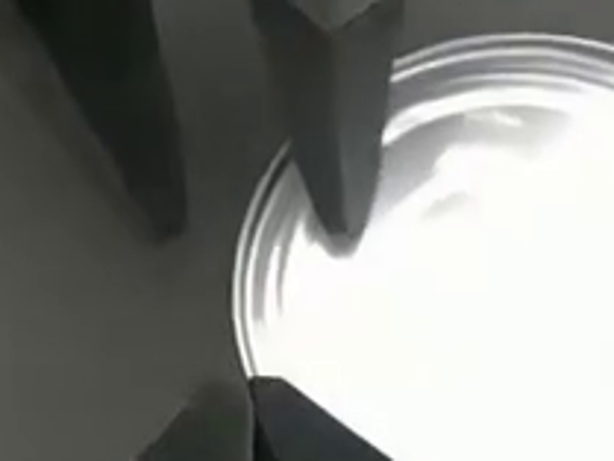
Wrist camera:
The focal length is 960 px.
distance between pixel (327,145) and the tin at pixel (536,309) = 4 centimetres
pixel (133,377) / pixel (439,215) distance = 7 centimetres
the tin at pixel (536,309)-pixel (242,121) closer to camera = the tin at pixel (536,309)
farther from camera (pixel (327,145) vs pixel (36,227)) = pixel (36,227)
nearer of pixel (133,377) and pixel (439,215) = pixel (439,215)
